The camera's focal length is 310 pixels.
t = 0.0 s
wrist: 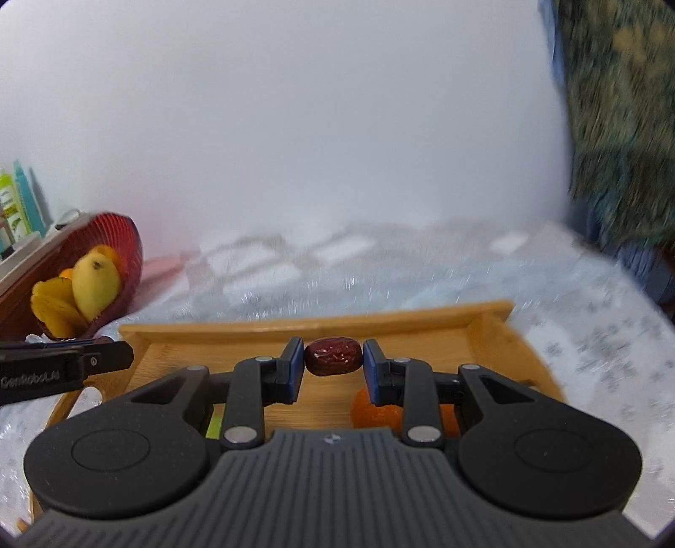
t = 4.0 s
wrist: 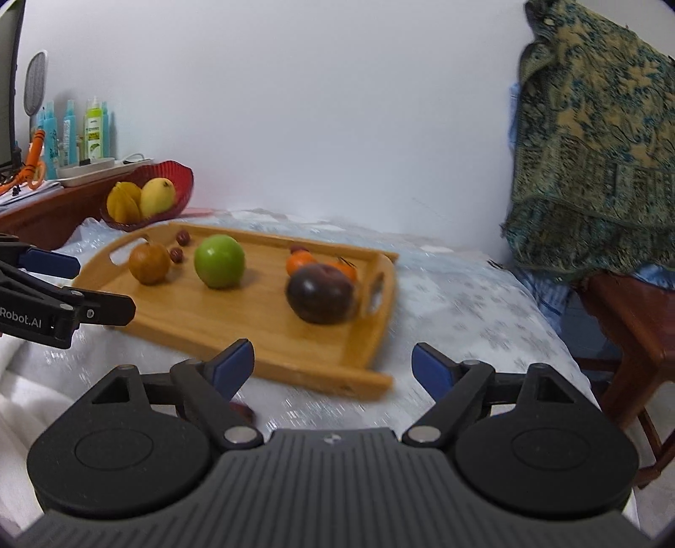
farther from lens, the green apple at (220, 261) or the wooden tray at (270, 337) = the green apple
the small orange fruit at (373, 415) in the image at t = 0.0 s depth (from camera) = 16.2 cm
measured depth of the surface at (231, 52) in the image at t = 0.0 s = 37.9 cm
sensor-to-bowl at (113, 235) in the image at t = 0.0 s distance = 39.5 cm
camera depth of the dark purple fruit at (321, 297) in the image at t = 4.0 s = 27.9 cm
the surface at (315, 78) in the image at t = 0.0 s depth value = 40.3 cm
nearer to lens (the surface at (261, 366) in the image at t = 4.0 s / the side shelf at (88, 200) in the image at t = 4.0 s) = the surface at (261, 366) in the image at t = 4.0 s
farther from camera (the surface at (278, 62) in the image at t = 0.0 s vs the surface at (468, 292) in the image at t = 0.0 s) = the surface at (278, 62) in the image at t = 0.0 s
